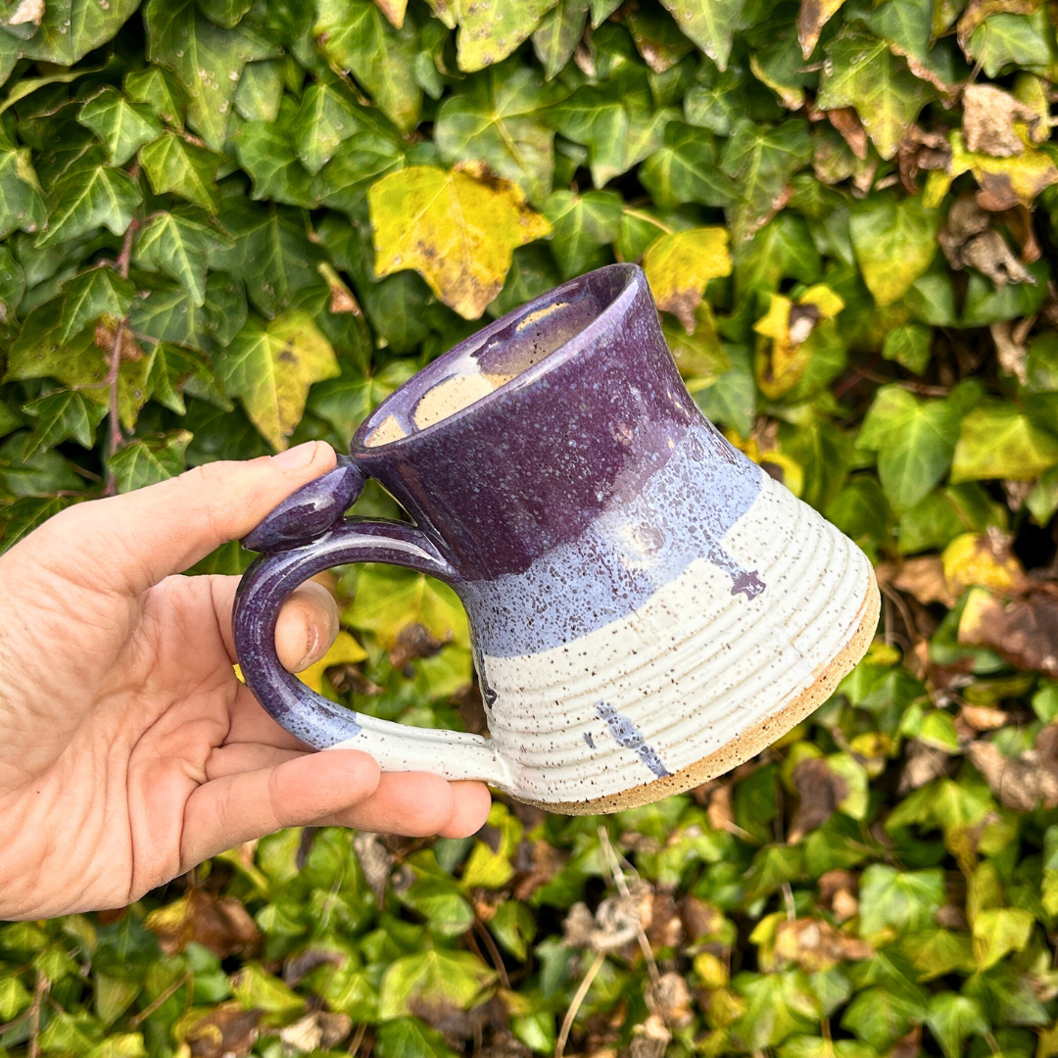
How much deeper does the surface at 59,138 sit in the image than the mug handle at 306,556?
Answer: The surface at 59,138 is farther by 3.6 in.
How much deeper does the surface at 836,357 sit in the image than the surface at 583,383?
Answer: The surface at 836,357 is farther by 7.8 in.
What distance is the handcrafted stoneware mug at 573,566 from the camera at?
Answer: Approximately 13.5 in.
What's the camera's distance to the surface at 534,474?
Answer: 13.2 in or so.
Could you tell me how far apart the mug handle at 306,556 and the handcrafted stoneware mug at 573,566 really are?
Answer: My estimate is 2.6 in.
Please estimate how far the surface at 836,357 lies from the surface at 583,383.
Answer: About 8.8 in, straight-line.
